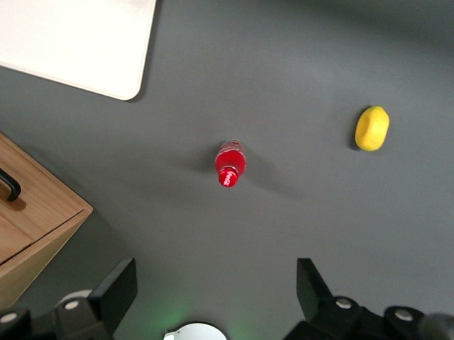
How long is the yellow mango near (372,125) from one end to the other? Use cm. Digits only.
8.7
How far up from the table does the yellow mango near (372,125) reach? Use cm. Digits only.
4.7
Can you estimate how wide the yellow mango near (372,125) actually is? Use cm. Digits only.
5.6
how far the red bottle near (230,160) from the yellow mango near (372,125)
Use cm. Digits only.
28.2
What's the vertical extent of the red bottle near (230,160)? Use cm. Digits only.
19.1
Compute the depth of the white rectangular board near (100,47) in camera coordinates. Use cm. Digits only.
52.4
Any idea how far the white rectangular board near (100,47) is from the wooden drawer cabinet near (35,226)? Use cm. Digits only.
35.4
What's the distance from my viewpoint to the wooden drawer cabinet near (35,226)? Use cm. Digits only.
47.7
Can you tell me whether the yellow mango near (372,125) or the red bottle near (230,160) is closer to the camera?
red bottle
